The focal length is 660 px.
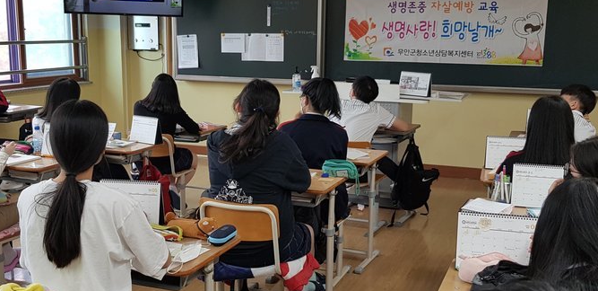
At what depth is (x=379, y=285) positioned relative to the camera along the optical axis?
4191mm

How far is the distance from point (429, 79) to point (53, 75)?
14.4 feet

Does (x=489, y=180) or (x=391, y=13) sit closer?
(x=489, y=180)

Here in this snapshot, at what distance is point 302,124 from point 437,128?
11.4 feet

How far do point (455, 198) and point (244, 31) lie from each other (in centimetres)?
300

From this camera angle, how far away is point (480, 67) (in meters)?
6.81

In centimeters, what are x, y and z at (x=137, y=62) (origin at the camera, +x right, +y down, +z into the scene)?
(-201, -103, 818)

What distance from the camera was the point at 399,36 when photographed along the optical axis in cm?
700

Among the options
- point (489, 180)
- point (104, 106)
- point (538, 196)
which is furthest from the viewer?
point (104, 106)

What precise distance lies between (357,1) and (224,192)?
14.4 feet

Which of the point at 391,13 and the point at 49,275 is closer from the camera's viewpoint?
the point at 49,275

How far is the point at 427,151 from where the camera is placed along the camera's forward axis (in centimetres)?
723

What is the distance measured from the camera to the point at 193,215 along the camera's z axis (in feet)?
16.9

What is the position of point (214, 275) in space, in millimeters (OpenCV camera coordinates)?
(-387, 595, 3028)

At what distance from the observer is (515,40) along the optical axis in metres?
6.64

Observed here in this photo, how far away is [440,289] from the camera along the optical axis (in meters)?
2.21

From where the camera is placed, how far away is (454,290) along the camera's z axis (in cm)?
220

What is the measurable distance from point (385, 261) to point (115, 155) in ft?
6.57

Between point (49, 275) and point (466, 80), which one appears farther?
point (466, 80)

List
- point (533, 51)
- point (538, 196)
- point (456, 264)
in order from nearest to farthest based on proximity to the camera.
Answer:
point (456, 264)
point (538, 196)
point (533, 51)

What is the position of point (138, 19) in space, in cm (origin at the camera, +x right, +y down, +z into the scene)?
(-192, -150, 785)

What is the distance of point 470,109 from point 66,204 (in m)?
5.67

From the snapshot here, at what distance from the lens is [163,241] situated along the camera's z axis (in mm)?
2187
